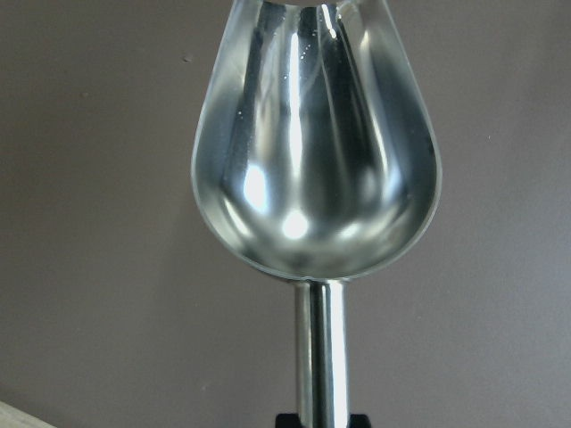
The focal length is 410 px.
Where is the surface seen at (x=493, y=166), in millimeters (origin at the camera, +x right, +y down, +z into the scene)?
(144, -32, 287)

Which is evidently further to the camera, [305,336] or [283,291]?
[283,291]

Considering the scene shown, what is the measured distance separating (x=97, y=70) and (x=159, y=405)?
235 millimetres

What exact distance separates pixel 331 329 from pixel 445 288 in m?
0.180

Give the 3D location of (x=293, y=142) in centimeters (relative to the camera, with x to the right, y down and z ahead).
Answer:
(0.2, -2.5, 14.6)

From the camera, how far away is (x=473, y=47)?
294 millimetres

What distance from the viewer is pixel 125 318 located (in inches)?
10.97

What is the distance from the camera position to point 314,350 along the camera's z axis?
111mm

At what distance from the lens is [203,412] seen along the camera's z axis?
0.274 metres

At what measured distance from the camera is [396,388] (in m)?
0.275

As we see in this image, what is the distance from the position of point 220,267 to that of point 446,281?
15.4 cm

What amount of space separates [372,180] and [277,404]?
0.190 metres

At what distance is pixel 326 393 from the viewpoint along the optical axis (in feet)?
0.316

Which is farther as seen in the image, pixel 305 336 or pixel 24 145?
pixel 24 145

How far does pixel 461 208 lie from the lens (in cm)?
28.5

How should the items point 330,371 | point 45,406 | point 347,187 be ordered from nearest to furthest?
point 330,371 → point 347,187 → point 45,406

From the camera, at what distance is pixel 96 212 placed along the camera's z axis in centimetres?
28.4

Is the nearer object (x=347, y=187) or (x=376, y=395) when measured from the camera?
(x=347, y=187)

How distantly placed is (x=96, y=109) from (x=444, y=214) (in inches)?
9.98

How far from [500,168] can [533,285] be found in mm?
84

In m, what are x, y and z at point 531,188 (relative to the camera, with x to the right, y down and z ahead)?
(0.170, -0.017, 0.286)

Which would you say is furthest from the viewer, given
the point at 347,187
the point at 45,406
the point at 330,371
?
the point at 45,406

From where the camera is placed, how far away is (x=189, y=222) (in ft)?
0.931
